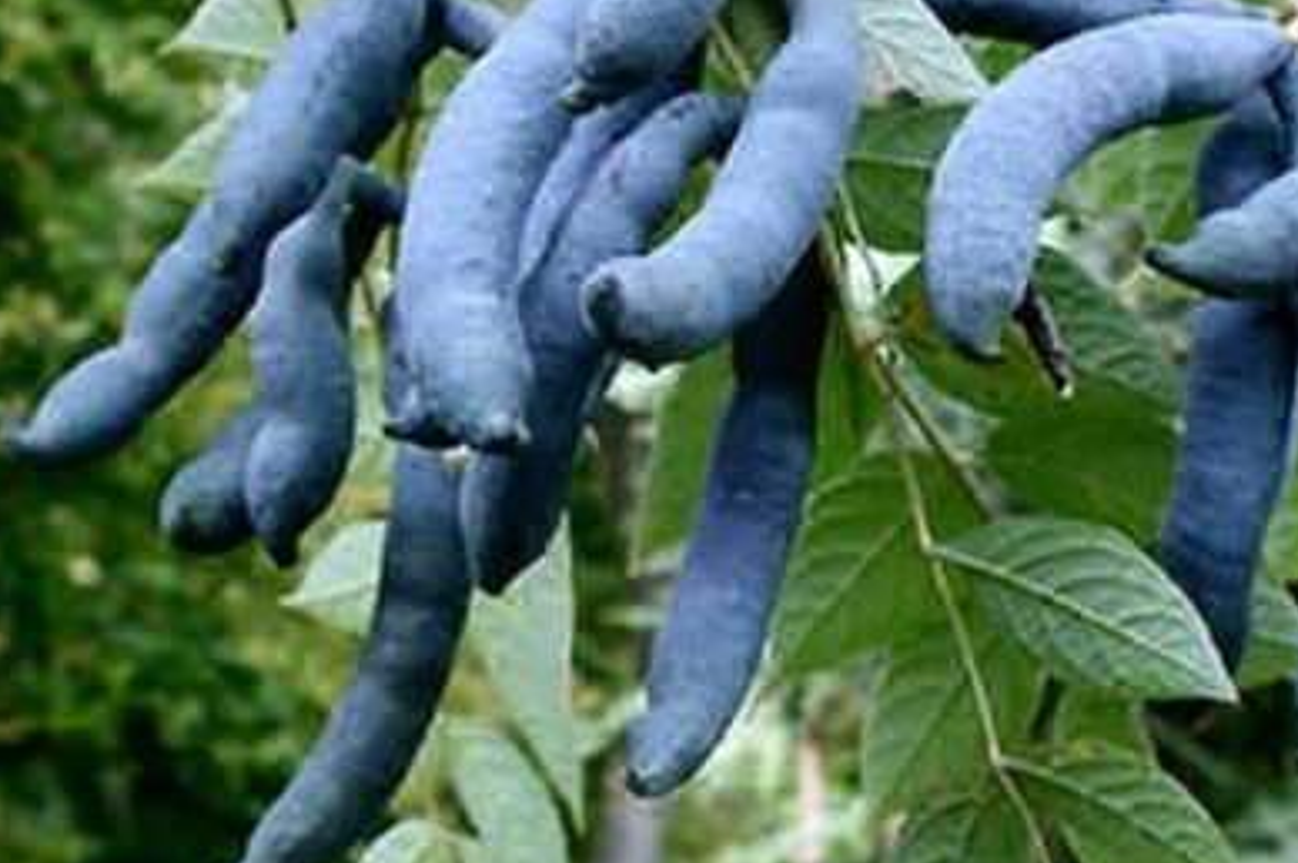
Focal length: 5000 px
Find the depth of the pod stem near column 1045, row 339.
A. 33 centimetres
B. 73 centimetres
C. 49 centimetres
B
